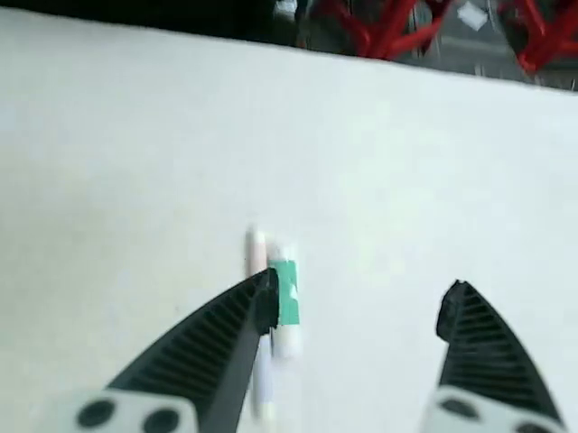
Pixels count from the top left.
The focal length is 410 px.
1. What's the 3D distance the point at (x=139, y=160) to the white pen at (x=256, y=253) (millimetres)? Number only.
123
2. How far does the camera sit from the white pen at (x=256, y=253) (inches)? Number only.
12.9
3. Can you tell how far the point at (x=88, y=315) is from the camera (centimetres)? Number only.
28.8
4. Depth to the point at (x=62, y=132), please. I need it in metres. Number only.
0.331
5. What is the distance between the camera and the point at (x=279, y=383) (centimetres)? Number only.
30.5
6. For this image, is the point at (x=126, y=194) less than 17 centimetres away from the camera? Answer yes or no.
No
